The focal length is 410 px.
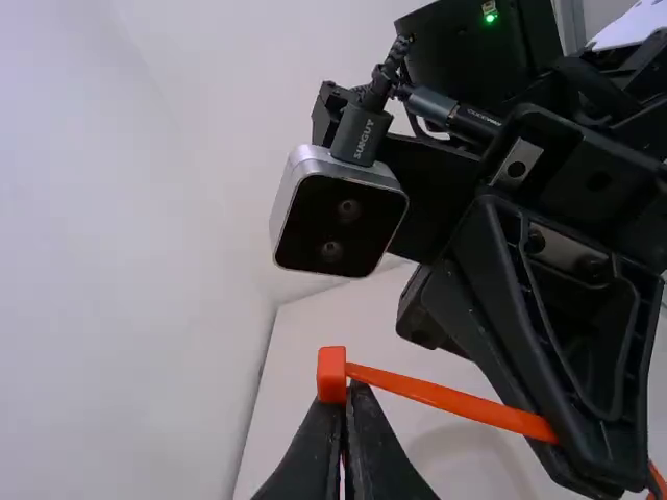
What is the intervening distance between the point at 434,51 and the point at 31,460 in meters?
0.453

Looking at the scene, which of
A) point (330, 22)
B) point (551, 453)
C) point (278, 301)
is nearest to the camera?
point (551, 453)

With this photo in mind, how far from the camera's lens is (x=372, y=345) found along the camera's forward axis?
0.772 metres

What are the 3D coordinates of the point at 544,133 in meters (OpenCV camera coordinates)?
(0.067, -0.040, 0.135)

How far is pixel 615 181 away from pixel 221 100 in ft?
2.750

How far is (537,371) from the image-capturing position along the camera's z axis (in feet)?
0.318

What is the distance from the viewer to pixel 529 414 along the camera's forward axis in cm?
9.3

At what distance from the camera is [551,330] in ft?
0.342

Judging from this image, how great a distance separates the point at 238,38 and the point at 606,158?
32.27 inches

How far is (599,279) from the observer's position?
12.9 cm

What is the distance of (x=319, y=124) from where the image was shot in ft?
0.510

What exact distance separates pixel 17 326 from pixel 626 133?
0.502 metres

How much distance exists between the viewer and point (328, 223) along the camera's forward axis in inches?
5.62

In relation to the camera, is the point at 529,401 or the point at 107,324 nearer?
the point at 529,401

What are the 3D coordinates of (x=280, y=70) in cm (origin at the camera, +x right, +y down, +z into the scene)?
(-12.4, -37.0, 81.5)

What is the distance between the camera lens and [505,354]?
0.355 ft

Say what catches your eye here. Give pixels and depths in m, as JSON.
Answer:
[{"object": "strap", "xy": [438, 398], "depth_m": 0.085}]
